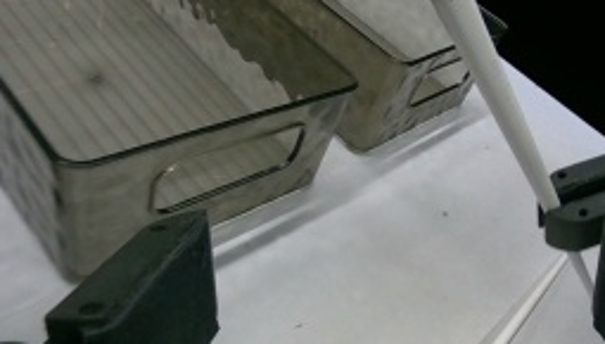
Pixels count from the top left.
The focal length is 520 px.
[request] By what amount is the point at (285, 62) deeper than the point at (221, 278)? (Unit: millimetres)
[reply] 54
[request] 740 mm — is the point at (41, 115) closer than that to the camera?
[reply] yep
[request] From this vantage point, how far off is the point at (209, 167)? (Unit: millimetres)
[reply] 306
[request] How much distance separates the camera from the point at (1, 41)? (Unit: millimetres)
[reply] 333
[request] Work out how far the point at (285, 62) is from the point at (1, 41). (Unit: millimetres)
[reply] 170
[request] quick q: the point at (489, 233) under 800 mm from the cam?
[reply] yep
